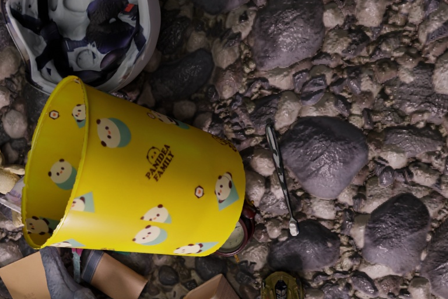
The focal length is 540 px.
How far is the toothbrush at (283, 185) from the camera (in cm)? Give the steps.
Opposite edges: (268, 123), (296, 235)
Physical size across the line of sight ≈ 17.9 cm
Size in pixels = sqrt((296 - 268)^2 + (235 - 123)^2) = 115 px
Depth = focal length * physical size / size in pixels = 540 * 17.9 / 115 = 84.1 cm
